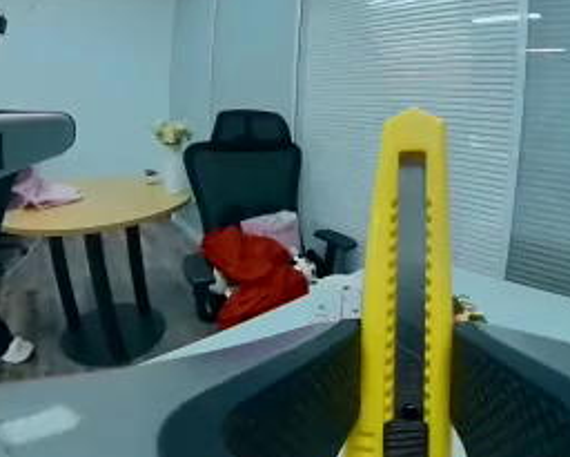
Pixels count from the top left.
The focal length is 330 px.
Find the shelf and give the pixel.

No shelf in view

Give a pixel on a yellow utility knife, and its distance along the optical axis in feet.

(x=399, y=315), 0.3 ft

